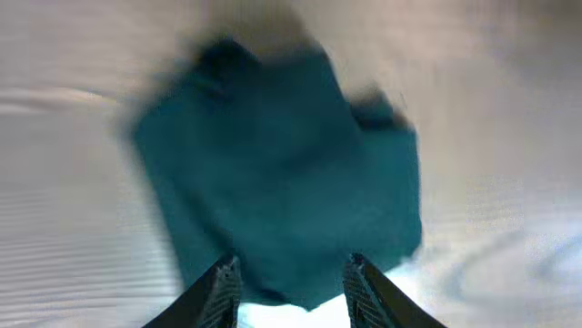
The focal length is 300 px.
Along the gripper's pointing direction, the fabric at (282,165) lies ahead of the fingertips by 14.9 centimeters.
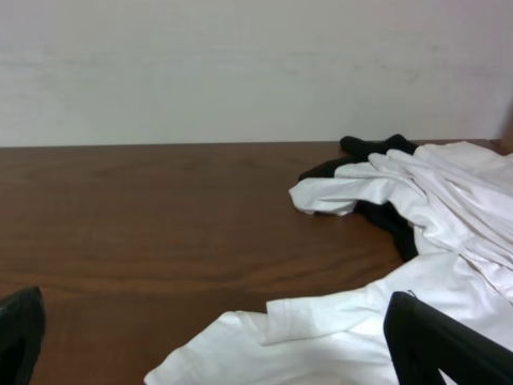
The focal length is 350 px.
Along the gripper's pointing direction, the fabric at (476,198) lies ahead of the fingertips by 25.9 centimeters.
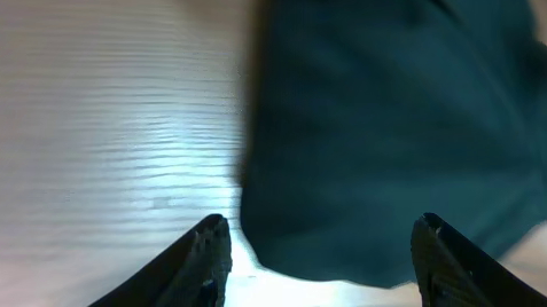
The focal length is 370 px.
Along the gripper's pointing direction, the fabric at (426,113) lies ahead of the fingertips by 12.1 centimeters.
